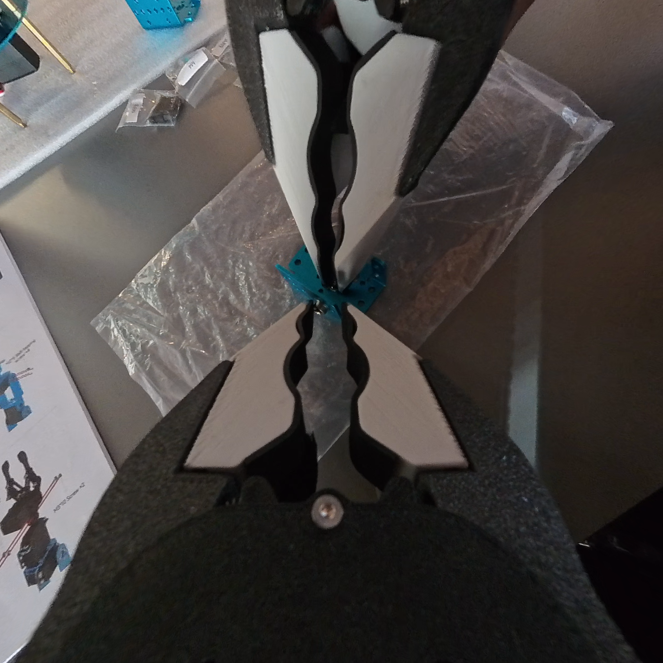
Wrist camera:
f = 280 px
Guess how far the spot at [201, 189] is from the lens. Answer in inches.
Around 8 inches
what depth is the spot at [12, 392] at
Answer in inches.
Around 7 inches
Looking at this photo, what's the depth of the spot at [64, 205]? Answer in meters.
Around 0.23 meters
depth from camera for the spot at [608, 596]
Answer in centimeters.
Around 11 centimeters
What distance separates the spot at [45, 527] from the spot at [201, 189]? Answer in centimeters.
Around 23 centimeters
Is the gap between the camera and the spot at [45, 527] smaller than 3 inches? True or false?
False
